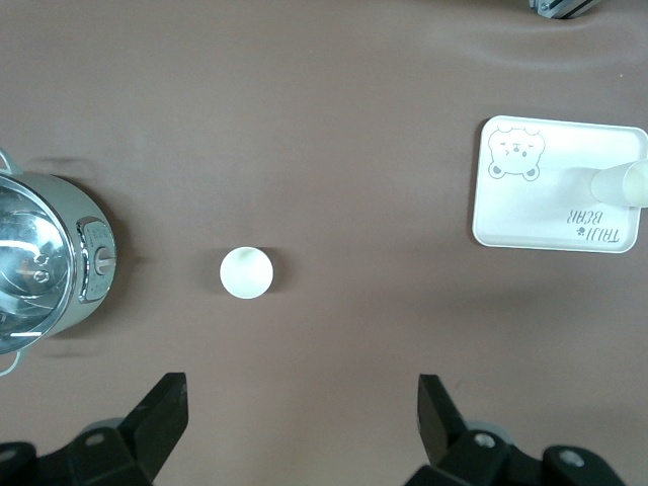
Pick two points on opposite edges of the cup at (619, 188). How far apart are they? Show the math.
Real span ~ 6.3 cm
Edges: (619, 165), (619, 205)
Apparent span = 205 - 165 = 40 px
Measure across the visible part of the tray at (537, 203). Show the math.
Real span ~ 22.1 cm
Edges: (554, 249), (566, 122)
Apparent span = sqrt((566 - 554)**2 + (249 - 122)**2) = 128 px
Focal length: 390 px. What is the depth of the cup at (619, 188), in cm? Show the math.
Distance from the camera = focal length * real span / apparent span = 390 * 6.3 / 40 = 61.4 cm
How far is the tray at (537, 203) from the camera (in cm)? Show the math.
Distance from the camera = focal length * real span / apparent span = 390 * 22.1 / 128 = 67.3 cm
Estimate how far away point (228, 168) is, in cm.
63.9
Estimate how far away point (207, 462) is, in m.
0.69
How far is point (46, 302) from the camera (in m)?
0.57
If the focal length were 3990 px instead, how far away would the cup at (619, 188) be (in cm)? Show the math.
Distance from the camera = focal length * real span / apparent span = 3990 * 6.3 / 40 = 628.4 cm
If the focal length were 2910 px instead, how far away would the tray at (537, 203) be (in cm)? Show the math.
Distance from the camera = focal length * real span / apparent span = 2910 * 22.1 / 128 = 502.4 cm
